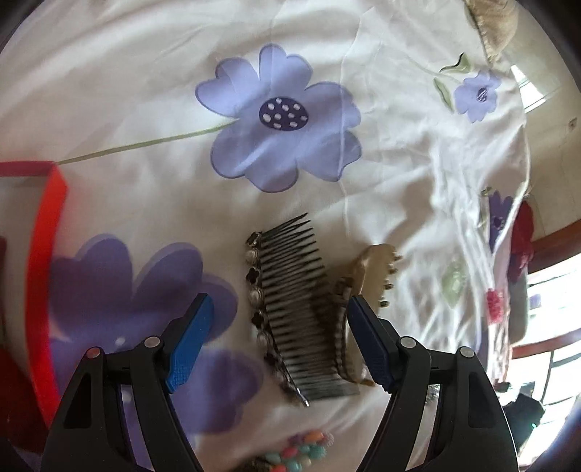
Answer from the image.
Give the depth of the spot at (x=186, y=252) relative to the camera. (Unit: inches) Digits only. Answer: 5.1
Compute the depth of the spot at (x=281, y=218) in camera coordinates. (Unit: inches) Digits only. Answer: 6.4
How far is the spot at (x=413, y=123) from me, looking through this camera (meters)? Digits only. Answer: 0.269
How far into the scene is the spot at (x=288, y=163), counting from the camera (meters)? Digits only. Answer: 0.176
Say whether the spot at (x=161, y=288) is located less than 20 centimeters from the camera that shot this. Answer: yes
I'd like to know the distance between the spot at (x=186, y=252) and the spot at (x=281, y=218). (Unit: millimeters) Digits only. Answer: 72
